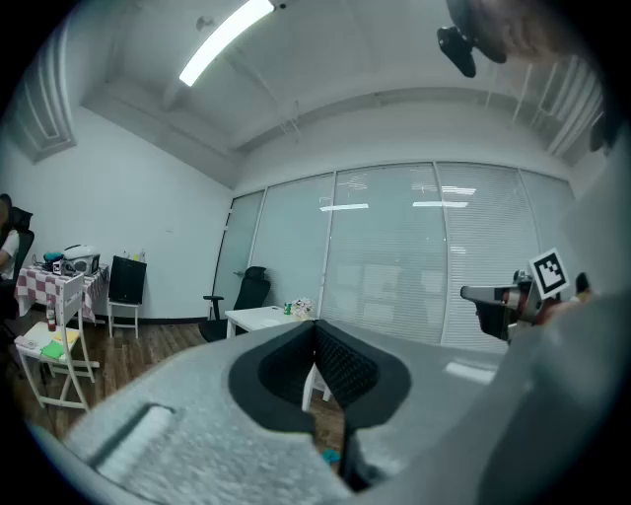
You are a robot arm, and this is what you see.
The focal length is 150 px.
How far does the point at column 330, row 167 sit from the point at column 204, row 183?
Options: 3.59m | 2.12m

2.12m

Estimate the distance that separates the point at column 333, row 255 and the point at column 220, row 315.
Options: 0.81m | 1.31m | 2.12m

2.12m

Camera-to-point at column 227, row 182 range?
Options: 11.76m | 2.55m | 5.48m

2.55m

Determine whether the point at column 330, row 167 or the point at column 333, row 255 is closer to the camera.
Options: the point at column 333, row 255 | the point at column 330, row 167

the point at column 333, row 255

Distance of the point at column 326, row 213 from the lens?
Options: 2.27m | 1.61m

1.61m

